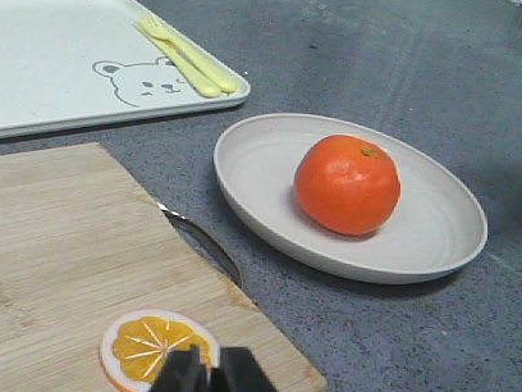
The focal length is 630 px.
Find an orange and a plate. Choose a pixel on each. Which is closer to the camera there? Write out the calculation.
Orange: pixel (344, 183), depth ≈ 40.6 cm
Plate: pixel (435, 231), depth ≈ 46.5 cm
Comparison: 40.6 < 46.5
Closer to the camera: orange
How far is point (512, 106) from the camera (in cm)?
73.1
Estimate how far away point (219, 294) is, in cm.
34.3
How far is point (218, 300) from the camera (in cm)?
33.9
